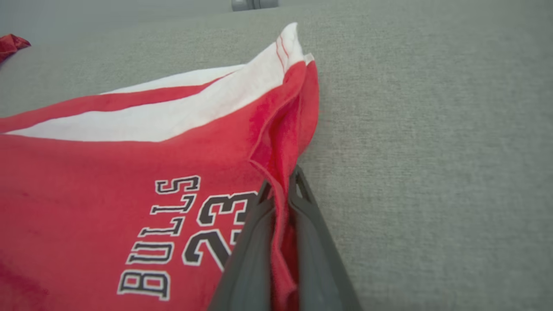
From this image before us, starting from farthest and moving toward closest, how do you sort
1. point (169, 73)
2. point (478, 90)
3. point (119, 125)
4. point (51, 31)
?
1. point (51, 31)
2. point (169, 73)
3. point (119, 125)
4. point (478, 90)

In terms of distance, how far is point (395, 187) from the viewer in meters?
0.13

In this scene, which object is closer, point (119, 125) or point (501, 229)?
point (501, 229)

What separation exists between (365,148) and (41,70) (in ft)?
1.24

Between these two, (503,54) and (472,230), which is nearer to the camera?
(472,230)

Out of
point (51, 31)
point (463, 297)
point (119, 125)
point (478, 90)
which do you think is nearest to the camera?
point (463, 297)

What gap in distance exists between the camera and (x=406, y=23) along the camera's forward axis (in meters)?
0.20

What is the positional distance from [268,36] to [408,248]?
215 millimetres

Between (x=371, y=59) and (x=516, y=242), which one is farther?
(x=371, y=59)

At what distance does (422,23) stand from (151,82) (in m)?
0.27

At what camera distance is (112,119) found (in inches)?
7.36

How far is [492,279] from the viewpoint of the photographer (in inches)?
4.02

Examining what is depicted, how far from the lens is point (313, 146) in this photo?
0.480ft

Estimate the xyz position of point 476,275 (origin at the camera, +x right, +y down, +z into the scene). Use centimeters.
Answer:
(10.1, 6.2, 10.4)

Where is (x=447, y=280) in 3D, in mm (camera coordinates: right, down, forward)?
(86, 63, 105)

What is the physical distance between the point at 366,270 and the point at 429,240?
1.50 inches

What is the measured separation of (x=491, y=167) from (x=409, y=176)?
0.05 metres

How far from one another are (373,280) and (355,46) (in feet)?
0.61

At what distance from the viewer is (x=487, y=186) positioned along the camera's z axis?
12.2cm

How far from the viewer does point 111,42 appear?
0.26 metres

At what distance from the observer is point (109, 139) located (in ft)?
0.58

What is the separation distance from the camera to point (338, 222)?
123 mm

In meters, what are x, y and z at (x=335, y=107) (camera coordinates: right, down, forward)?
(0.044, -0.035, 0.160)
